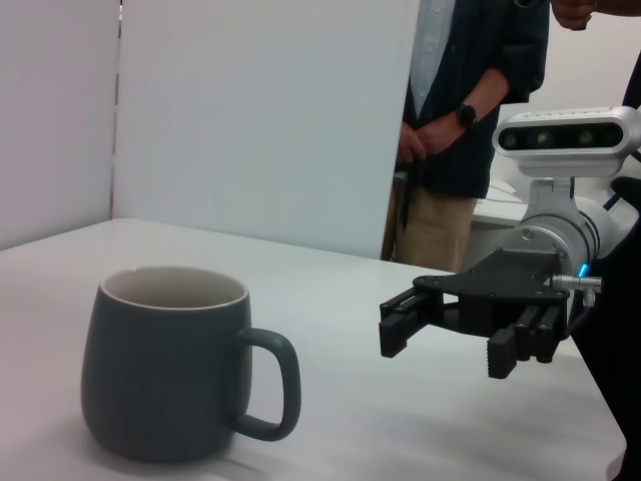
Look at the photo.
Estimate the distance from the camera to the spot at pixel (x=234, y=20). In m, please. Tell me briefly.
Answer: About 0.796 m.
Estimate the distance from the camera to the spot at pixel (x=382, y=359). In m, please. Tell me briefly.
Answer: About 0.497 m.
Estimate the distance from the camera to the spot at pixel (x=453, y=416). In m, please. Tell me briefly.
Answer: About 0.415 m.
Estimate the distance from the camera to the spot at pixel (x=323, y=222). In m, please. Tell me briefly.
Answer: About 0.837 m.
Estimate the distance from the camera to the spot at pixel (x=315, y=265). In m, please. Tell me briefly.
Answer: About 0.757 m.
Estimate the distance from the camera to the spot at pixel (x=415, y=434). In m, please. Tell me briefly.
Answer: About 0.386 m.
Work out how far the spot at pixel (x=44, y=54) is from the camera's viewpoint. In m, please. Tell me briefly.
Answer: 0.685 m or so.
